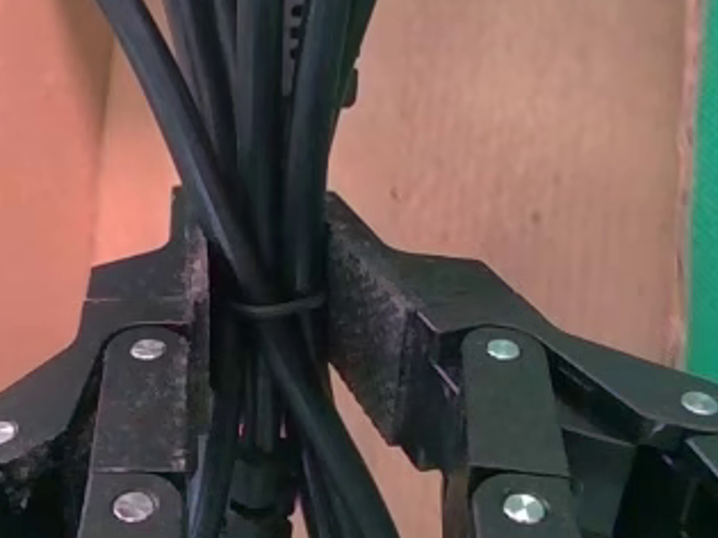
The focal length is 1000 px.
I'd like to know the distance between the surface at <37, 169> and the surface at <10, 55>. (Unit: cm) Tell me briefly.

Close to 3.6 cm.

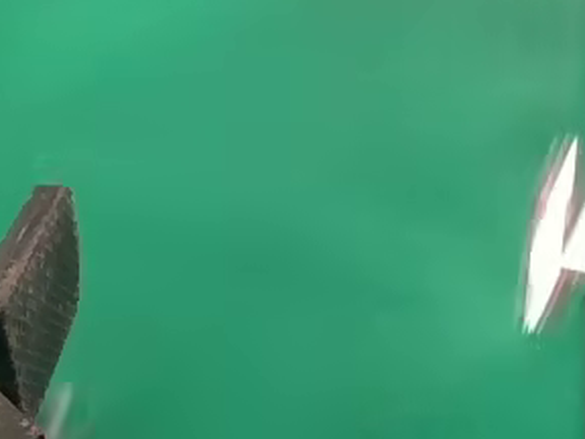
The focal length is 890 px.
I'd like to know the distance between the surface at <311, 96> and the surface at <423, 429>. (Unit: cm) Tell me briefly.

Close to 14.4 cm.

